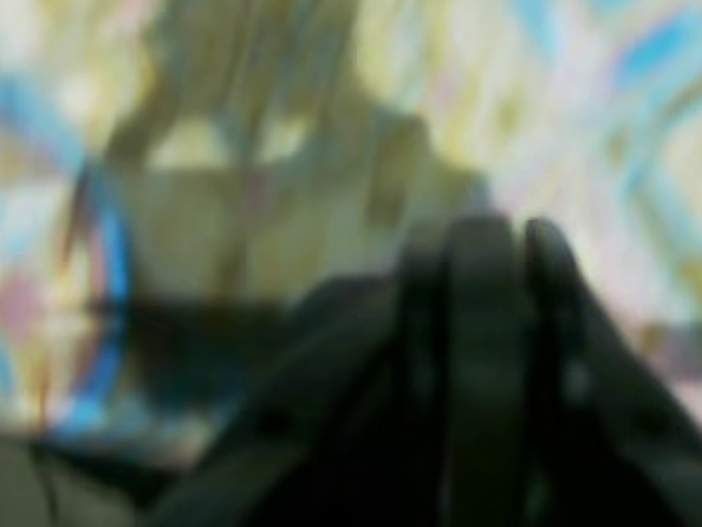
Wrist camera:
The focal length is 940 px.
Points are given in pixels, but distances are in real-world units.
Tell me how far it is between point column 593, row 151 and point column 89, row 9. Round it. approximately 10 centimeters
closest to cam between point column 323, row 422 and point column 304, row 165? point column 323, row 422
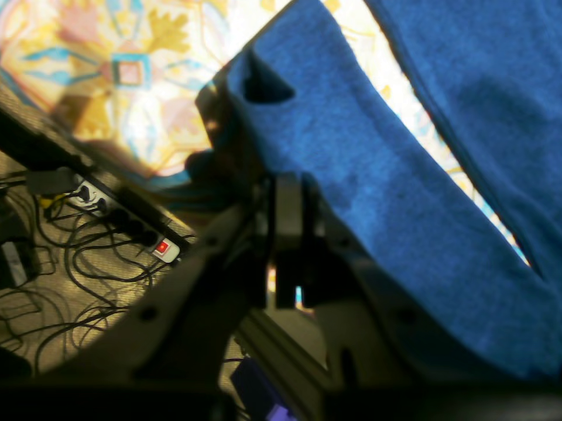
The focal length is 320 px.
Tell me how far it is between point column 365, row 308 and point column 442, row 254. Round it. approximately 16 centimeters
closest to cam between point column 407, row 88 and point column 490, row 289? point column 407, row 88
